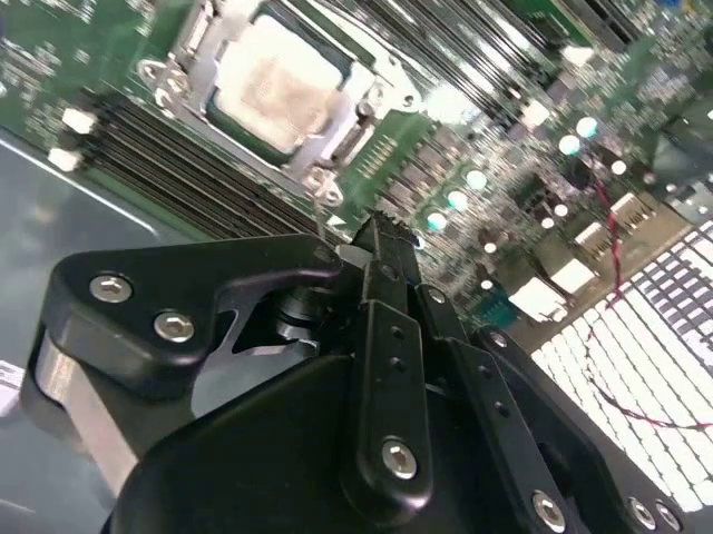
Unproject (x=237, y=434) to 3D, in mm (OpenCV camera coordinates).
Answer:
(-16, 24, 62)

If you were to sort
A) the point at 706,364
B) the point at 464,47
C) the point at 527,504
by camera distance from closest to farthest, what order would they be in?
1. the point at 527,504
2. the point at 706,364
3. the point at 464,47

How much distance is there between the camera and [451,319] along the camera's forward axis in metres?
0.115

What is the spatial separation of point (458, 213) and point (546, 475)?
155 mm

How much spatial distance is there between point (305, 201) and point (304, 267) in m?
0.116

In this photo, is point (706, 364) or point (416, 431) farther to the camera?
point (706, 364)

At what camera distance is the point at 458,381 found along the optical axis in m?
0.090

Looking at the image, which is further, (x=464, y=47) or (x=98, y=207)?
(x=98, y=207)

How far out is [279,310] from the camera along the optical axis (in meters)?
0.107

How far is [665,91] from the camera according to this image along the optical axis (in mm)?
182

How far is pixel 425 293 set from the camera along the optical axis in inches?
4.83

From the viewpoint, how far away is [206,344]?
7.0 centimetres

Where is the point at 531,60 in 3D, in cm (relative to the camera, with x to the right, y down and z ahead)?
(7.0, -8.1, 17.4)

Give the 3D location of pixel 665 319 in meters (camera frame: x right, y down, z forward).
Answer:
(0.118, 0.021, 0.166)

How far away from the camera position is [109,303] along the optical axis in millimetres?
67

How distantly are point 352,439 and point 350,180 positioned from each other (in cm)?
15.6

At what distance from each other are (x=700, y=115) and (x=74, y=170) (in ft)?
0.902

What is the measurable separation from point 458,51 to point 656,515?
0.162 metres

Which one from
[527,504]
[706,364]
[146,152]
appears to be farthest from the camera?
[146,152]

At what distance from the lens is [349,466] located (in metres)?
0.061

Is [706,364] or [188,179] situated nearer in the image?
[706,364]

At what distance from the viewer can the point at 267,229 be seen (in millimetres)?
221

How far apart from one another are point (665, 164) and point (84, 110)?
24.6cm
